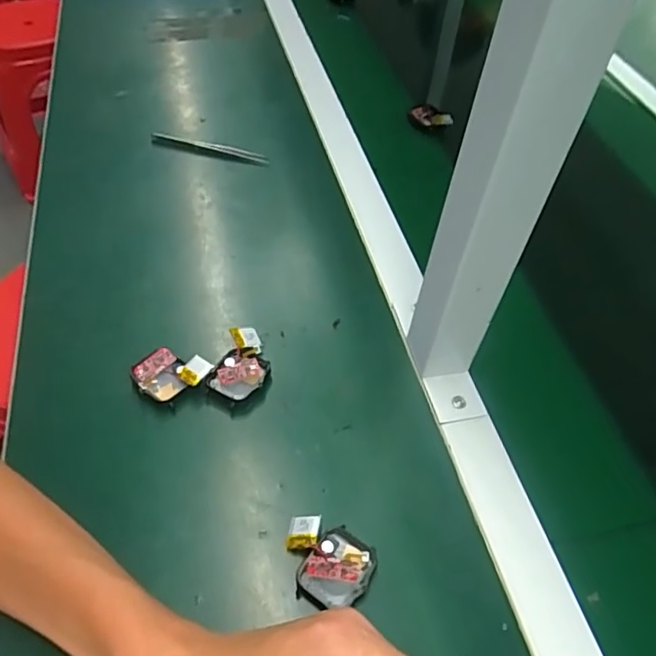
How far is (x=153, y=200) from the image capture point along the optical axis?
0.546m

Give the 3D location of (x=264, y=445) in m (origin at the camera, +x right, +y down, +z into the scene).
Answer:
(-0.045, 0.083, 0.393)

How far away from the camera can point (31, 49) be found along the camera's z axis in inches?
51.79

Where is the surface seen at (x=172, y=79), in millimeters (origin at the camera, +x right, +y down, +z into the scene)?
(-189, -303, 676)

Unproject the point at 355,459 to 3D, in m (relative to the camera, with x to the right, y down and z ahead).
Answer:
(0.019, 0.092, 0.387)

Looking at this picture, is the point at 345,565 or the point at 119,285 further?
the point at 119,285

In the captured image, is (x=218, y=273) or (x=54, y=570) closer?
(x=54, y=570)

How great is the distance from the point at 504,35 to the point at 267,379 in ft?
0.898

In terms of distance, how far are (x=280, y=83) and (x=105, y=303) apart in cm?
40.4

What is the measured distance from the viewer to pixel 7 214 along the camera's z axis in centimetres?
152.6

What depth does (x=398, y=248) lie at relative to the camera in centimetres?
72.0

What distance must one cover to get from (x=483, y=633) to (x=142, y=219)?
1.435ft

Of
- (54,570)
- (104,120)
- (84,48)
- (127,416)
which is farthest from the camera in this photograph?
(84,48)

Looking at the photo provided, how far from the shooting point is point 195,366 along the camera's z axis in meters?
0.407

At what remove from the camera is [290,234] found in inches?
20.54

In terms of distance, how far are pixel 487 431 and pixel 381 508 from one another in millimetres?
101

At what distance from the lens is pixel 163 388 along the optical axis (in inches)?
15.98

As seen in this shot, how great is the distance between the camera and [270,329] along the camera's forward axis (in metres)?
0.452

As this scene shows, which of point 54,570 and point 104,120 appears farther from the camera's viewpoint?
point 104,120

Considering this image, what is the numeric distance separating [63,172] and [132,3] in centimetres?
42.7

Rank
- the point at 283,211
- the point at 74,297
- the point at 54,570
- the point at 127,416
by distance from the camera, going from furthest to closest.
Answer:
the point at 283,211
the point at 74,297
the point at 127,416
the point at 54,570

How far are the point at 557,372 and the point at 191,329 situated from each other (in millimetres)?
590

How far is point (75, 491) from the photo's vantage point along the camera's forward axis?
359 millimetres
